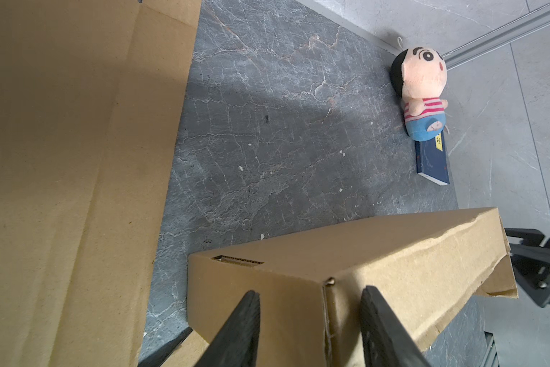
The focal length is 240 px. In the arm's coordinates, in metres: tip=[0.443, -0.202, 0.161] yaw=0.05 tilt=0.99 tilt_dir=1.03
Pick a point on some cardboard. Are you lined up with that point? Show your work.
Cardboard: pixel (79, 60)
Going straight down, the gripper lands at: (308, 307)
Offset right in the picture ≈ -0.098 m
Offset up in the picture ≈ 0.142 m
Picture right, in the arm's axes = (cos(yaw), sin(yaw)) = (cos(0.05), sin(0.05)) = (0.999, 0.050)
Picture up, in the arm's axes = (-sin(yaw), cos(yaw)) = (-0.050, 0.999)
Move = offset right * picture right + offset up * picture up = -0.098 * (0.999, 0.050) + 0.142 * (-0.050, 0.999) = (-0.105, 0.137) m
Target = tip + move = (0.443, -0.202) + (-0.105, 0.137) = (0.338, -0.065) m
Length of the move = sqrt((-0.105)^2 + 0.137^2) = 0.173 m
Lined up (within 0.02 m)? 0.173 >= 0.02, so no
